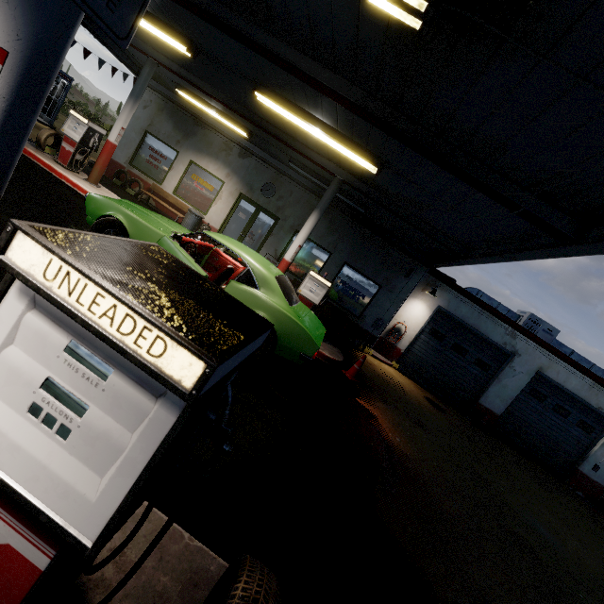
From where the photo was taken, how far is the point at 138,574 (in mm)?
1598

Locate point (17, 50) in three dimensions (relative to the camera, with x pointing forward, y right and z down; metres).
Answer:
(0.96, -0.90, -0.80)

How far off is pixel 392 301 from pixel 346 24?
371 inches

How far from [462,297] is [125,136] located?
15.4 m

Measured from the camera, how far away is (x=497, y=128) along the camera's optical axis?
3262 millimetres

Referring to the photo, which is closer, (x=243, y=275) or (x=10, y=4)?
(x=10, y=4)

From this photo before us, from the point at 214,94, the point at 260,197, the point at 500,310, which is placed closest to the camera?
the point at 214,94

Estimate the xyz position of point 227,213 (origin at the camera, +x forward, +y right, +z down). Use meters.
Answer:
(12.26, -3.01, -3.58)

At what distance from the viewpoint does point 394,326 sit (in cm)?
1249

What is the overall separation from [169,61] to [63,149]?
3.92 meters

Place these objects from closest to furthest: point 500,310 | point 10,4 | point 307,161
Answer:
point 10,4
point 307,161
point 500,310

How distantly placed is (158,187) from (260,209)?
14.3 feet

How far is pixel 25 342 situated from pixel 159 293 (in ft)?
1.36

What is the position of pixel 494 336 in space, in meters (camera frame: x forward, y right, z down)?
(12.09, 7.73, 1.38)

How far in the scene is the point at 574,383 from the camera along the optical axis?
466 inches

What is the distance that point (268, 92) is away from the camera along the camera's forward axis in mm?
5949

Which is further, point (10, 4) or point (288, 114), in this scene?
point (288, 114)

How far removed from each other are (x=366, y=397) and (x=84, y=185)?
9385 mm

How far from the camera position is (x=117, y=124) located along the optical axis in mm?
8641

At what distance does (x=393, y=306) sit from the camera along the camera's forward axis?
11.7 m

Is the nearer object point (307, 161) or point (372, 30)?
point (372, 30)

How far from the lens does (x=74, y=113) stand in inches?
332

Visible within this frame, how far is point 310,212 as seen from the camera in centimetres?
1180
